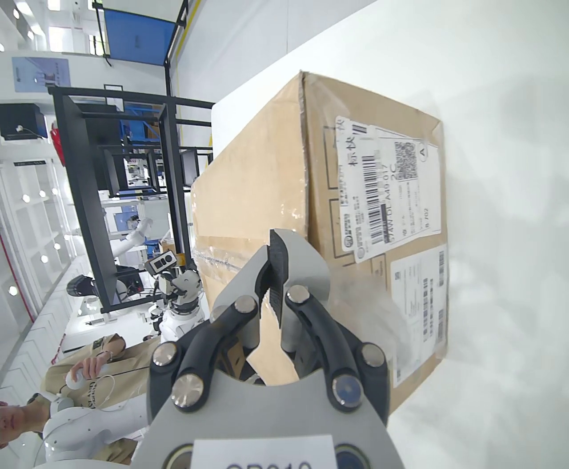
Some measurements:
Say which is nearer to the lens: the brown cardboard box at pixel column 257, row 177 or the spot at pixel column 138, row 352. The brown cardboard box at pixel column 257, row 177
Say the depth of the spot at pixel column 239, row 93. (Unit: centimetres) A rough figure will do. 51 cm
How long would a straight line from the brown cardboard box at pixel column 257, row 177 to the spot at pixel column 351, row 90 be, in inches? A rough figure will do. 3 in
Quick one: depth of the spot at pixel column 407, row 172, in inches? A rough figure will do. 6 in
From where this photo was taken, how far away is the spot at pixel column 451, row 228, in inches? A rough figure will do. 7 in
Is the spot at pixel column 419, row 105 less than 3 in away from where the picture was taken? No
